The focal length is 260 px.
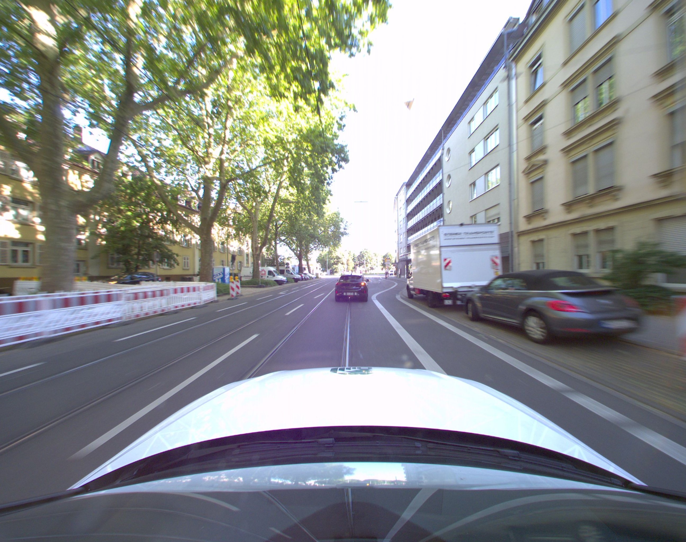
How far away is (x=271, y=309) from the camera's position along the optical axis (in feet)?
35.4

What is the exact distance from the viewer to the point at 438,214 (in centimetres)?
3534

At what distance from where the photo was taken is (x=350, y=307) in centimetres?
1113

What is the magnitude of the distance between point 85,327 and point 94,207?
18.7 ft

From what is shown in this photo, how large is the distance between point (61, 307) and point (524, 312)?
1124cm

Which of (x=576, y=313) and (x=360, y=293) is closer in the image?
(x=576, y=313)

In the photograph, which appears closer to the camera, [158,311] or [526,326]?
[526,326]

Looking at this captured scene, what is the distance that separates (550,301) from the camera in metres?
5.12

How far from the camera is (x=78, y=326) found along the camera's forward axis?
22.7ft

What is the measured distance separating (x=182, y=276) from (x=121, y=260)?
12.5 metres

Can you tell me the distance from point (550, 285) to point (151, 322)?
1131 cm

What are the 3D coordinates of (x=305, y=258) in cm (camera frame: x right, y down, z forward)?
(-1163, -306, 6987)

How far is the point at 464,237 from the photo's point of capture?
9270 millimetres

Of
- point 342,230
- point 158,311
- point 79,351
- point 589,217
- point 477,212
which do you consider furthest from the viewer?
point 342,230

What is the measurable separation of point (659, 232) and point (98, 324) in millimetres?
18104

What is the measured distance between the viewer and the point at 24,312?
581cm

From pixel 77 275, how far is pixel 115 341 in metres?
6.85

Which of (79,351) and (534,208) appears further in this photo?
(534,208)

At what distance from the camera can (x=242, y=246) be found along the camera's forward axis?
2094 inches

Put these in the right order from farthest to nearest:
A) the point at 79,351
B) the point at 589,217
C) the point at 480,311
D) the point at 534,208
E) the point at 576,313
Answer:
1. the point at 534,208
2. the point at 589,217
3. the point at 480,311
4. the point at 79,351
5. the point at 576,313

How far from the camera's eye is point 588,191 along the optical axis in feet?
37.2

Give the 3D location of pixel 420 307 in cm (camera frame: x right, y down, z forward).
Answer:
(305, 160, 1081)

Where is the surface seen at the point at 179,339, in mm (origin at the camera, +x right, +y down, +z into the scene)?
(-4018, 1640, 6132)
